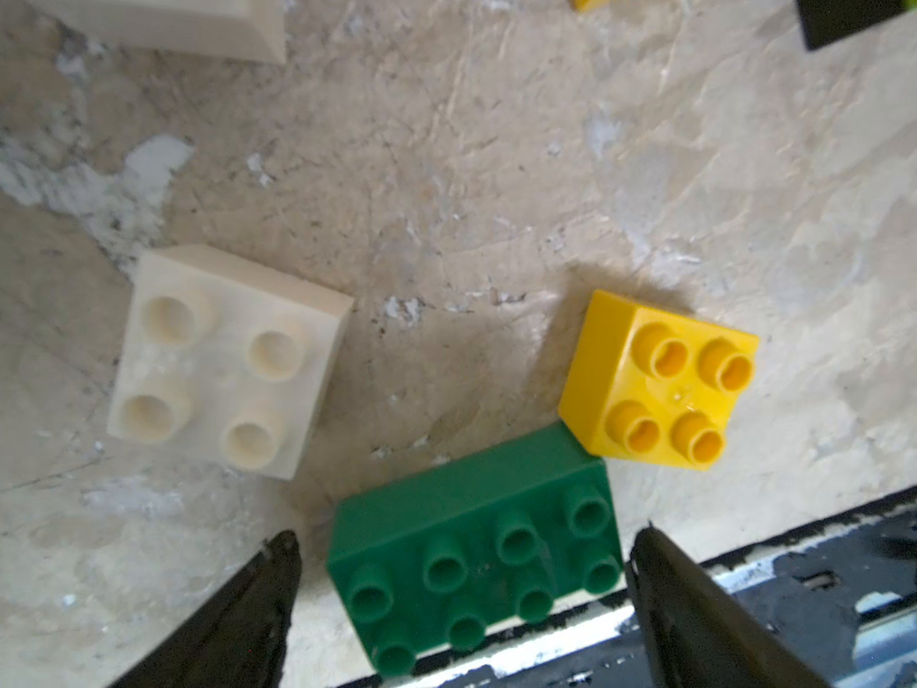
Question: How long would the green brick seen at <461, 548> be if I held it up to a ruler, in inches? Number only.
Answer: 2.4

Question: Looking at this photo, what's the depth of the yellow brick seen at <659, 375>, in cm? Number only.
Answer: 8.0

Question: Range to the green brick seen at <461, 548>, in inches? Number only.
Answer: 3.3

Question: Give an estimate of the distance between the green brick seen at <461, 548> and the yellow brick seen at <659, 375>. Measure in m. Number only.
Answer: 0.054

